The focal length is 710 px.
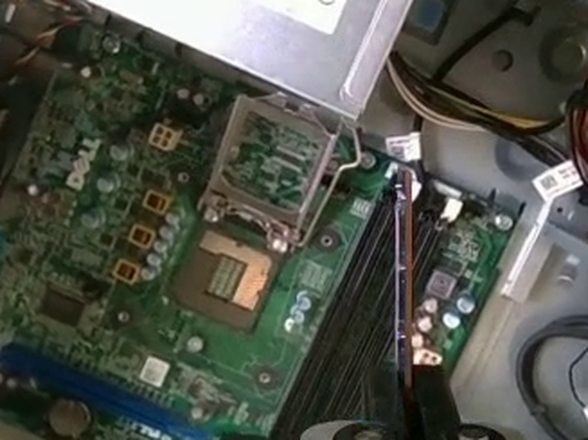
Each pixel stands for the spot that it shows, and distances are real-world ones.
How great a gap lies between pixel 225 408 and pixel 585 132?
21.5 cm

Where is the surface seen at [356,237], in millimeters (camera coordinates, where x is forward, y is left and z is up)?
(337, -30, -8)

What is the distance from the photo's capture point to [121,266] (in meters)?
0.349

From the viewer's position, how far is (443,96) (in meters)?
0.325

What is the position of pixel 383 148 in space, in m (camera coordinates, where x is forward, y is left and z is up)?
(0.342, -0.044, 0.035)

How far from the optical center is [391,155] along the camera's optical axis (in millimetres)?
340

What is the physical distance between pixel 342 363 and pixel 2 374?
6.42 inches

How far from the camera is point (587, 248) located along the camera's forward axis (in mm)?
274

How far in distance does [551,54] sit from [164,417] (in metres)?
0.260

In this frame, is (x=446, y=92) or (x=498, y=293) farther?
(x=498, y=293)

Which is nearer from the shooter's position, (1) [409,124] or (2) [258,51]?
(2) [258,51]

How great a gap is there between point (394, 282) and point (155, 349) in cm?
12.2

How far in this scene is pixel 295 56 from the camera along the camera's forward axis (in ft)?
0.630

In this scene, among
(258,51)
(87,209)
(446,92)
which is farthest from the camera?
(87,209)

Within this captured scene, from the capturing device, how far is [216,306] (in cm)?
34.9

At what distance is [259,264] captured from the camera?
0.343 m

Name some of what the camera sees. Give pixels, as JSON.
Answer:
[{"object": "ram", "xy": [403, 266]}]

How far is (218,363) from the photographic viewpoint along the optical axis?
355 millimetres
